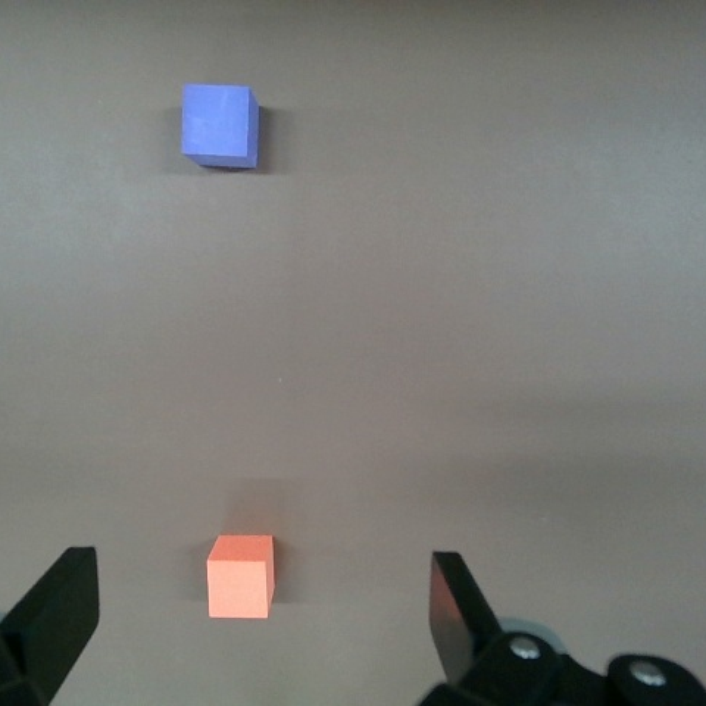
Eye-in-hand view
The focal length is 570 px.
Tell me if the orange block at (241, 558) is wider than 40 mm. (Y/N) Y.
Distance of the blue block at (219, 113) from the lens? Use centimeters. 50.5 cm.
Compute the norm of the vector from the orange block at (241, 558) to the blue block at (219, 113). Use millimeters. 431 mm.
